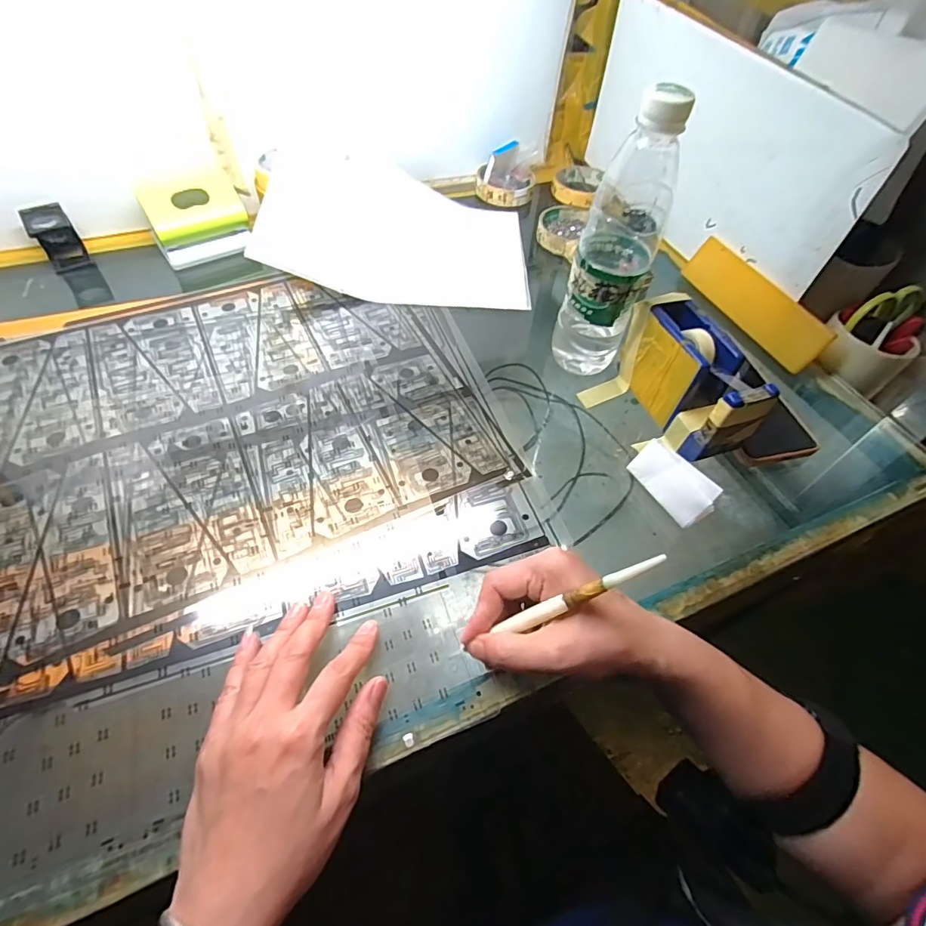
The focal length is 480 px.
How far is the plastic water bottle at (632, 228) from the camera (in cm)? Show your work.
Opposite edges: (668, 82), (582, 376)
True size ≈ 25.5 cm
Size in the image = √((668 - 582)² + (376 - 82)²) = 306 px
Depth = focal length × true size / size in the image = 480 × 25.5 / 306 = 40.0 cm
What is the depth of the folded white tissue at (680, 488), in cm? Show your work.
Opposite edges: (637, 454), (709, 513)
True size ≈ 7.3 cm
Size in the image = √((709 - 637)² + (513 - 454)²) = 93 px
Depth = focal length × true size / size in the image = 480 × 7.3 / 93 = 37.7 cm
